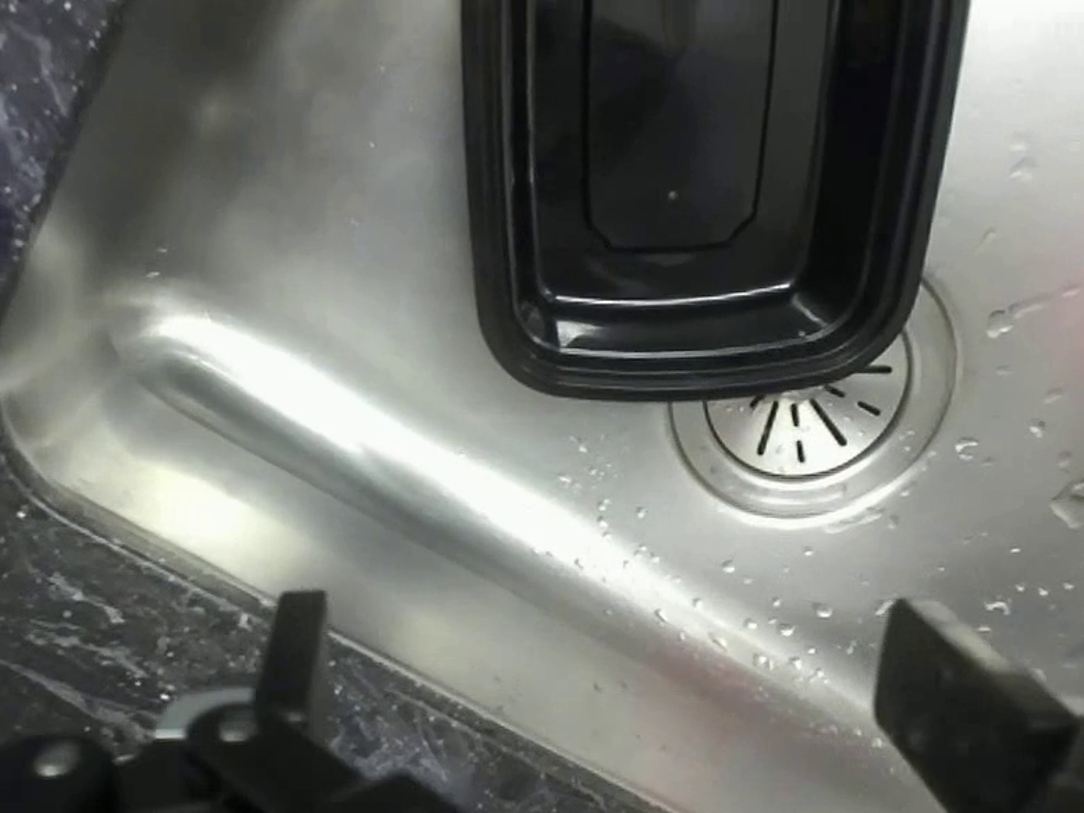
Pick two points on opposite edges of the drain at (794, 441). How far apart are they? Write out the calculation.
Real span ≈ 10.6 cm
Edge pixels: (707, 483), (954, 367)
Span in pixels = √((954 − 707)² + (483 − 367)²) = 273 px
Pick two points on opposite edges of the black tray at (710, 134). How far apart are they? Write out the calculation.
Real span ≈ 15.1 cm
Edge pixels: (471, 199), (934, 199)
Span in pixels = 934 − 471 = 463 px
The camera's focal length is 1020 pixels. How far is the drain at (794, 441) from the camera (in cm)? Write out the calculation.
Depth = focal length × real span ÷ span in pixels = 1020 × 10.6 ÷ 273 = 39.6 cm
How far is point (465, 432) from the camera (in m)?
0.415
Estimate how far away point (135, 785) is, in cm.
11.3
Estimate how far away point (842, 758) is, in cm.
45.7
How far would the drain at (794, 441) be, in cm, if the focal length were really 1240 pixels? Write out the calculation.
Depth = focal length × real span ÷ span in pixels = 1240 × 10.6 ÷ 273 = 48.1 cm
